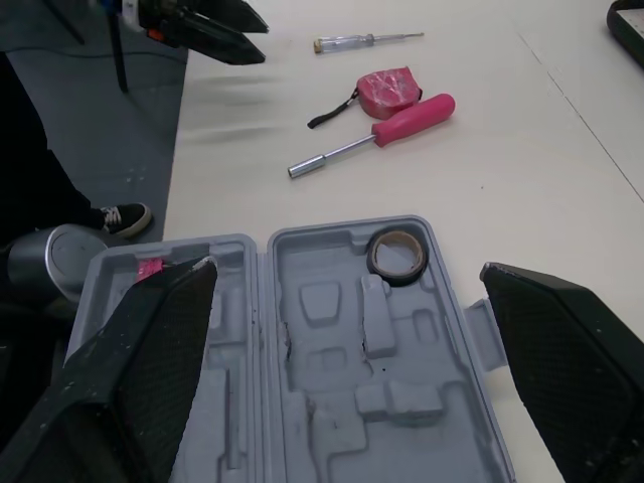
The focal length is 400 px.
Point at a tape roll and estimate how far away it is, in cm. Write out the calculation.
Pixel: (383, 246)
Opposite edges: (372, 241), (421, 272)
Size in pixels = sqrt((421 - 372)^2 + (272 - 241)^2) = 58 px
True size ≈ 4.1 cm
Depth = focal length * true size / size in pixels = 400 * 4.1 / 58 = 28.3 cm
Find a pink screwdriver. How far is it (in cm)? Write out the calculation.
Pixel: (433, 111)
Opposite edges: (290, 176), (454, 101)
Size in pixels = sqrt((454 - 290)^2 + (176 - 101)^2) = 180 px
True size ≈ 16.6 cm
Depth = focal length * true size / size in pixels = 400 * 16.6 / 180 = 36.9 cm
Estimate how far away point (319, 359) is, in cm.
24.8
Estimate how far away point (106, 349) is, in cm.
6.0
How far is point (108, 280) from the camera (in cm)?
28.0
